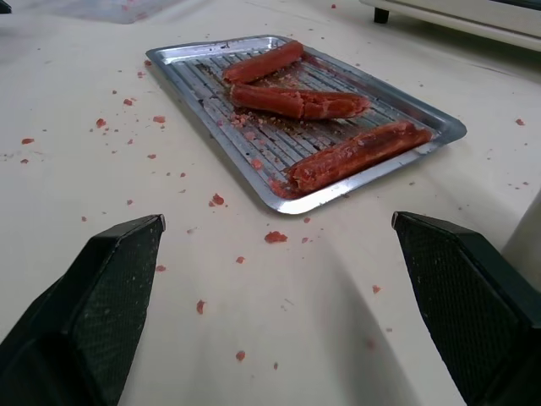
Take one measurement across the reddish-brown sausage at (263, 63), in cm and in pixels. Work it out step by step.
Real span: about 1.7 cm
Edges: (260, 55), (268, 74)
Span in pixels = sqrt((268 - 260)^2 + (74 - 55)^2) = 21 px
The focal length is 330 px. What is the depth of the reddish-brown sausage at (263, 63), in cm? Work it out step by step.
Distance = focal length * real span / span in pixels = 330 * 1.7 / 21 = 26.7 cm
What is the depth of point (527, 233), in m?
0.127
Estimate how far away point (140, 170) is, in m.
0.182
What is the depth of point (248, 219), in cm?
15.4
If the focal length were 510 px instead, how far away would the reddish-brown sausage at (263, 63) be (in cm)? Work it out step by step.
Distance = focal length * real span / span in pixels = 510 * 1.7 / 21 = 41.3 cm
